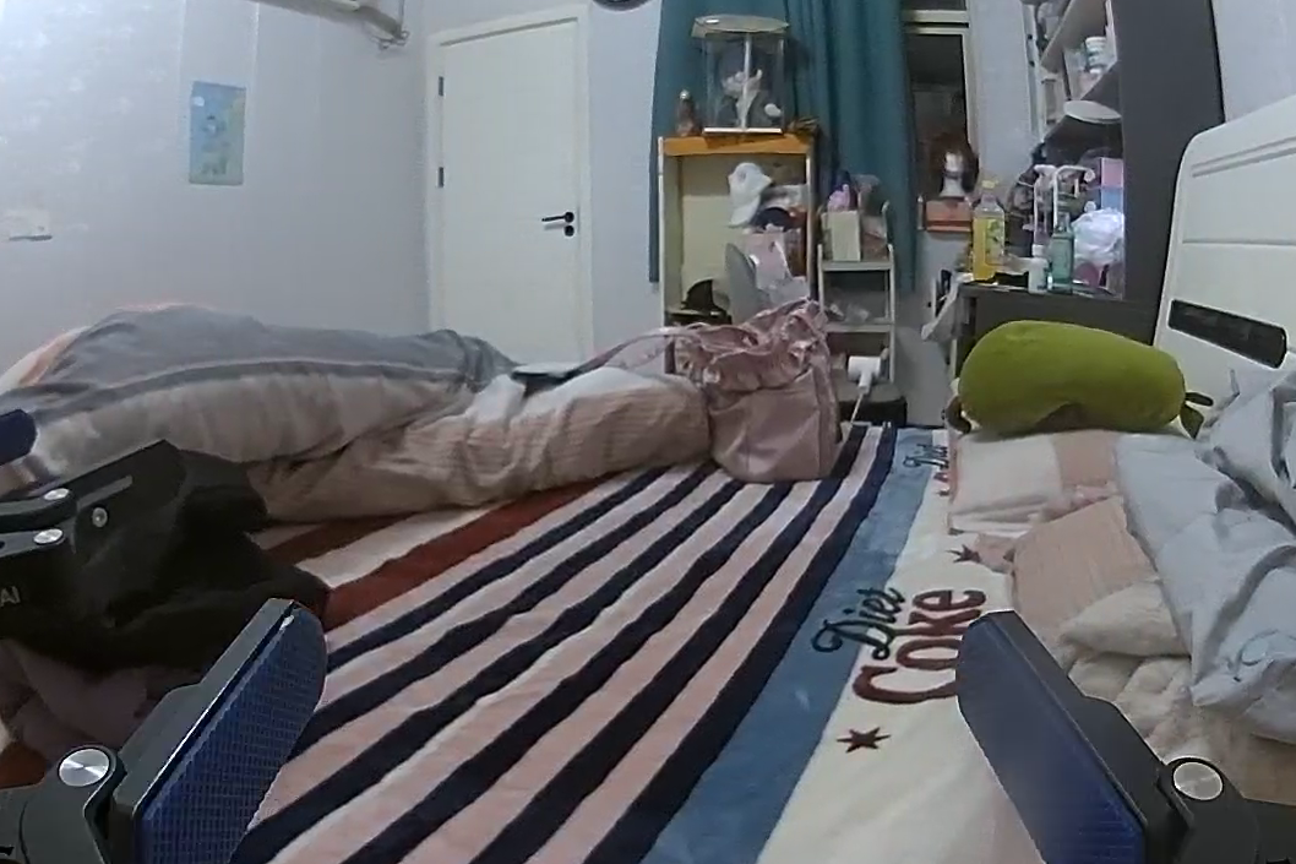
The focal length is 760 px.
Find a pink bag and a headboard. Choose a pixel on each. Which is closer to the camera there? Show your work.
Pink bag: pixel (763, 375), depth: about 117.0 cm
Headboard: pixel (1280, 281), depth: about 75.6 cm
Depths: 75.6 < 117.0
Closer to the camera: headboard
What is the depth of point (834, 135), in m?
2.918
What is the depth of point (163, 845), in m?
0.068
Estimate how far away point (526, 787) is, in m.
0.485
